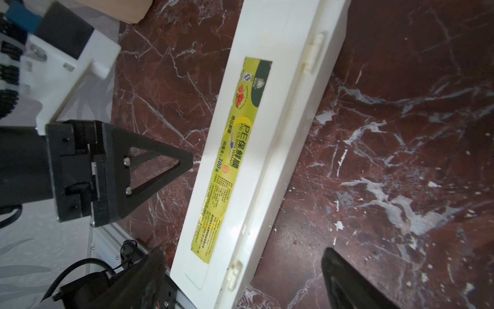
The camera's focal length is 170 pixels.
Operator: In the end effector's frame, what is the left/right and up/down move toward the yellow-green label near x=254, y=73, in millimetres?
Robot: right: 11, then up: 79
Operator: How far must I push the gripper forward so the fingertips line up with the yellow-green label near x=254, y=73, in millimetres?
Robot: 117
